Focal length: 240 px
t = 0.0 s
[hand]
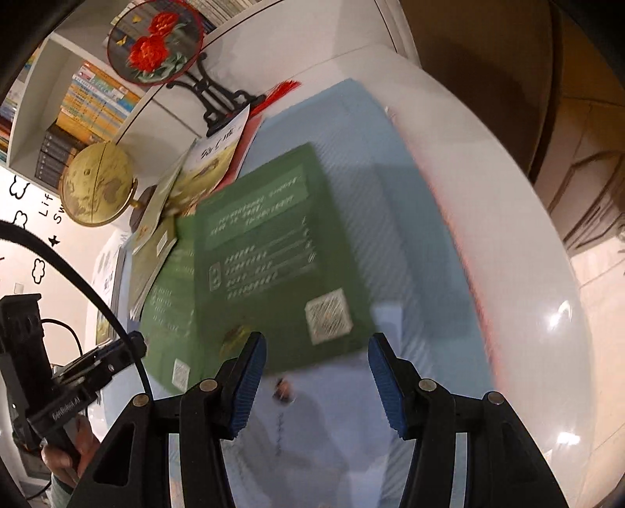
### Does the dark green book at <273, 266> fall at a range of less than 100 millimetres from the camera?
No

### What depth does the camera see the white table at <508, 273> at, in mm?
138

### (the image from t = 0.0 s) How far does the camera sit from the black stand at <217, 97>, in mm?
355

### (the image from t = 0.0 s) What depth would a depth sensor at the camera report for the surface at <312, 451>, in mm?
159

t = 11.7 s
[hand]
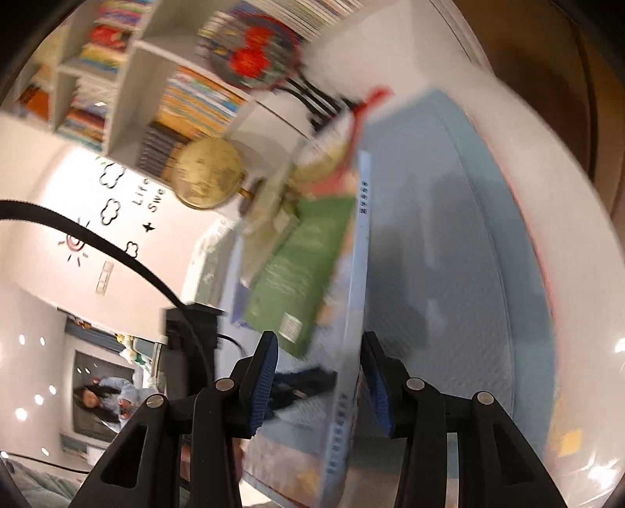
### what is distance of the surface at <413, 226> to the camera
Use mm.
249

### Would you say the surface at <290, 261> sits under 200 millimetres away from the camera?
No

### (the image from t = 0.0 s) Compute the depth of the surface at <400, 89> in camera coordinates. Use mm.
232

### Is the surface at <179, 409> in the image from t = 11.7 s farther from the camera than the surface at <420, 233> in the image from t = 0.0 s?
No

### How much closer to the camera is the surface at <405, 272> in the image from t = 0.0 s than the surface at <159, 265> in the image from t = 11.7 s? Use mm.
1481

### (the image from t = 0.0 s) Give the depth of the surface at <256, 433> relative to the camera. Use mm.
184

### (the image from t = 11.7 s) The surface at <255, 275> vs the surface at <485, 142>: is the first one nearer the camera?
No

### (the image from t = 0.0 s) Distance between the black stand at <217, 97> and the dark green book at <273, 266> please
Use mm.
405

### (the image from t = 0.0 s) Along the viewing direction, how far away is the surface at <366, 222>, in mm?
194

